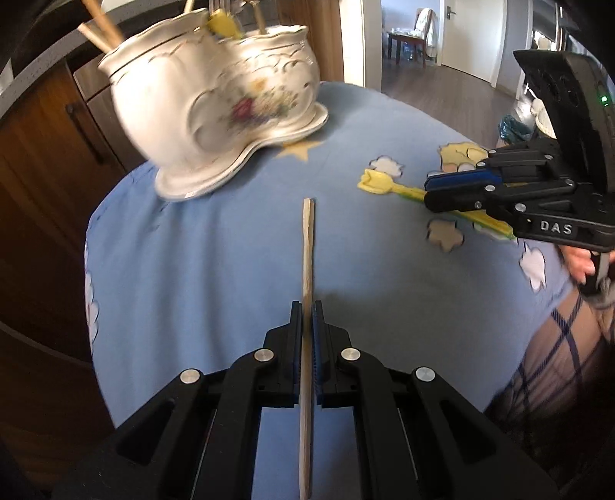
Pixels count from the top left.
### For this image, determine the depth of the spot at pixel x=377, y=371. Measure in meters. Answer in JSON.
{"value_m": 0.068}

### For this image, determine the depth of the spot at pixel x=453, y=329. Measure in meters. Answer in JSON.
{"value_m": 0.112}

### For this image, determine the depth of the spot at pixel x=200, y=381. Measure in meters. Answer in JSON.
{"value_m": 0.062}

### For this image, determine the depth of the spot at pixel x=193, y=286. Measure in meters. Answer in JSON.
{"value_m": 0.142}

